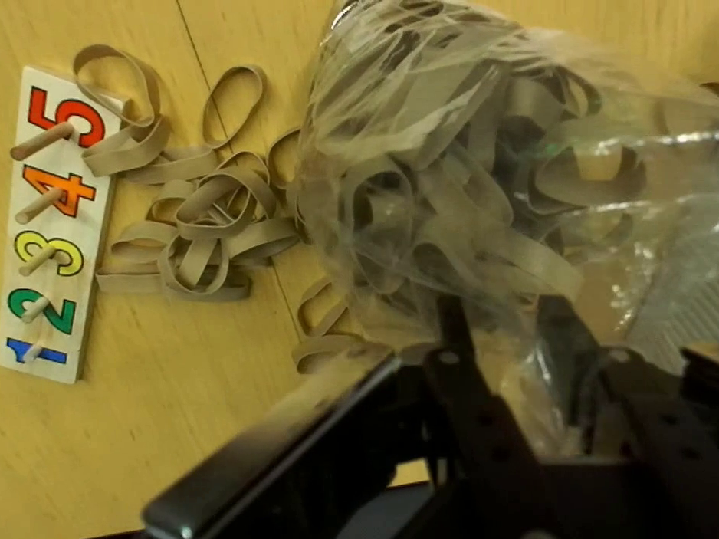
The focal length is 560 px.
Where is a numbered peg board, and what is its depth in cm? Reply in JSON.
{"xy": [40, 343], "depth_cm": 38.7}
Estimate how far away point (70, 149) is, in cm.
32.5
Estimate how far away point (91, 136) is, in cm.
32.2
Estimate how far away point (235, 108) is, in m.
0.328
